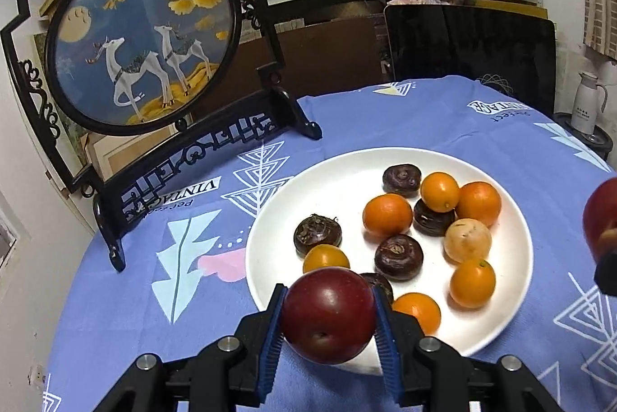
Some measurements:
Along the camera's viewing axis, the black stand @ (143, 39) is 25.5 centimeters out.
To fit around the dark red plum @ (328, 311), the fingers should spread 3.5 centimeters.
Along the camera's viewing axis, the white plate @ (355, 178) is 32.1 centimeters out.
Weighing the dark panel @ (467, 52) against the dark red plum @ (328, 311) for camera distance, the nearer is the dark red plum.
